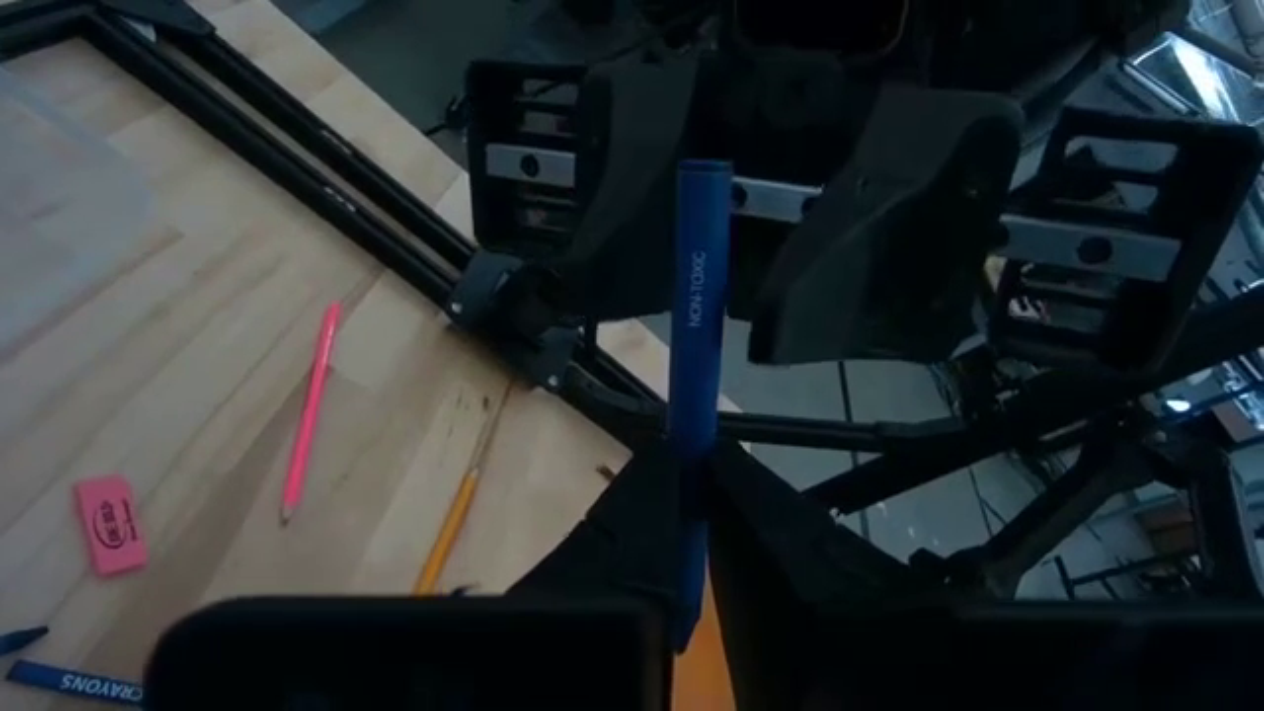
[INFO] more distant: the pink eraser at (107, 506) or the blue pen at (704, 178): pink eraser
